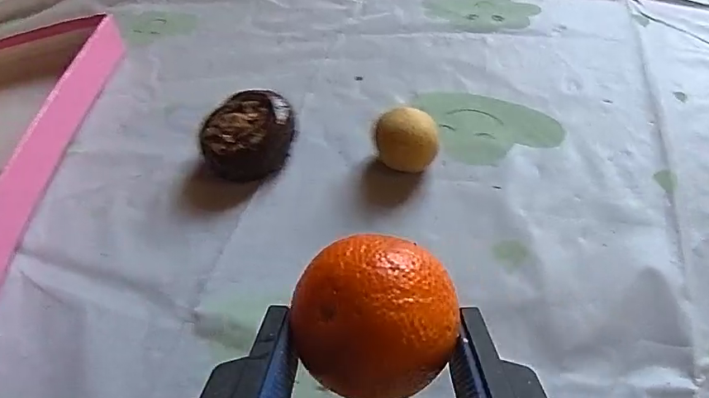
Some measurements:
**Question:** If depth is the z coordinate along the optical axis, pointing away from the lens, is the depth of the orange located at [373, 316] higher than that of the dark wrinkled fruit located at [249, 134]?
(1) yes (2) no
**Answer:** (2) no

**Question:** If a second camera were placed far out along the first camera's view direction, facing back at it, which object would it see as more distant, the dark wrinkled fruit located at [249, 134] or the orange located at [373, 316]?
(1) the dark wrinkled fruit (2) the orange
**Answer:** (2) the orange

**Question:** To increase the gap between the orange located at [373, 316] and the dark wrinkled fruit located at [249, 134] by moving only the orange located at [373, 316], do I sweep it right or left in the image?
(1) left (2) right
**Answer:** (2) right

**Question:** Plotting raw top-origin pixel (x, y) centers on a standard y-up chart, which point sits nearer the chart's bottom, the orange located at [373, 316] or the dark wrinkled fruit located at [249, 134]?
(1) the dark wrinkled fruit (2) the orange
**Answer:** (1) the dark wrinkled fruit

